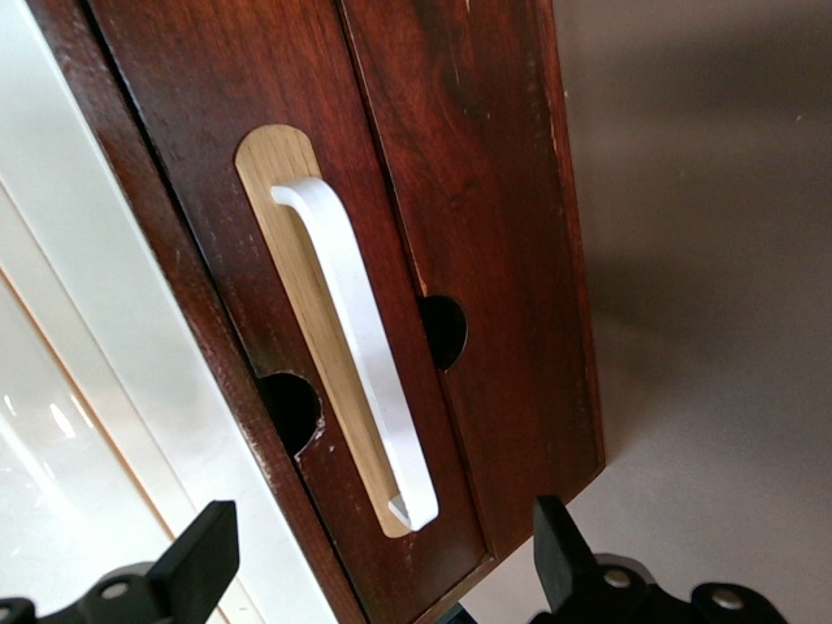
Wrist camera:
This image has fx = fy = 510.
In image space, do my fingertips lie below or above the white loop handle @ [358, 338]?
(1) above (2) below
(2)

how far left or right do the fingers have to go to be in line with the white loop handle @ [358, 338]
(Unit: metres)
0.011 m to the left.

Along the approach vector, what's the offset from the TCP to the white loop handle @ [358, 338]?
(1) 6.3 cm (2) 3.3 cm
(2)

